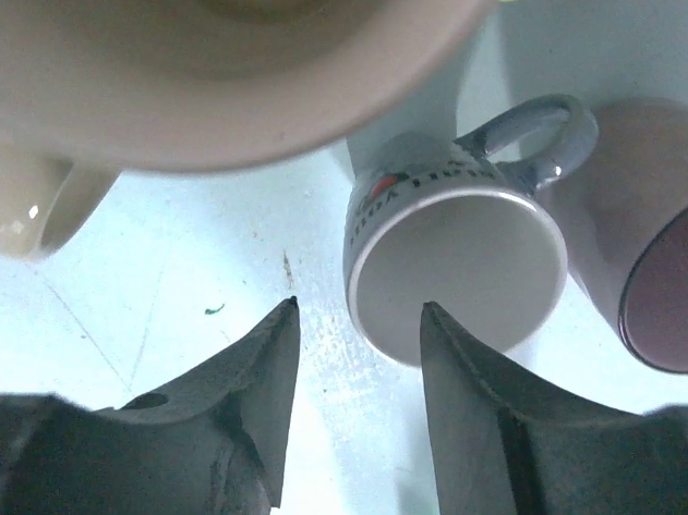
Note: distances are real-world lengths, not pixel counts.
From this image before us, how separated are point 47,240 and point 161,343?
0.177 metres

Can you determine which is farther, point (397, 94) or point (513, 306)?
point (513, 306)

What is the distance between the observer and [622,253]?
0.499 feet

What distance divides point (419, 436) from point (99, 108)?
304mm

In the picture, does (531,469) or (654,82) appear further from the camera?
(654,82)

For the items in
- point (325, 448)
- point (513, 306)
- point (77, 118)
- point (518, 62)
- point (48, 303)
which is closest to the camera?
point (77, 118)

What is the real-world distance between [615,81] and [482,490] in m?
0.195

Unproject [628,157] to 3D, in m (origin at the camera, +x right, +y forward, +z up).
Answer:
(0.106, 0.169, 0.037)

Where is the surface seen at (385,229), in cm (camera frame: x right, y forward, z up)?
(1.2, 13.2, 0.8)

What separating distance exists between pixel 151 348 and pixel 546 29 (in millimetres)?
248

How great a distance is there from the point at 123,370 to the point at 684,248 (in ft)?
0.904

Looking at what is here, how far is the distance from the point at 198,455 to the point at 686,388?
0.374 meters

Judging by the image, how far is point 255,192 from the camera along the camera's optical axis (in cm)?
21.7

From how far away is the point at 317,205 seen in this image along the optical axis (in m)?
0.223

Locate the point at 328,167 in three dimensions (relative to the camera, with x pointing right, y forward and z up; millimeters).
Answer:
(-7, 213, 41)

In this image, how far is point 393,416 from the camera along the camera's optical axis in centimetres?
30.8

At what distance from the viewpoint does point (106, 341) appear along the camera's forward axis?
257mm

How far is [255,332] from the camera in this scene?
0.375 feet

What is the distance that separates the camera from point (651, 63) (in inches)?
7.71

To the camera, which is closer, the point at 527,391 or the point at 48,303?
the point at 527,391

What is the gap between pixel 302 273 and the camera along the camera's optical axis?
0.242 m

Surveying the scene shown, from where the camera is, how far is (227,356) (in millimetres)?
100

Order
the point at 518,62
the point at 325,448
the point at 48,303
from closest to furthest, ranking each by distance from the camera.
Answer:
the point at 518,62 < the point at 48,303 < the point at 325,448
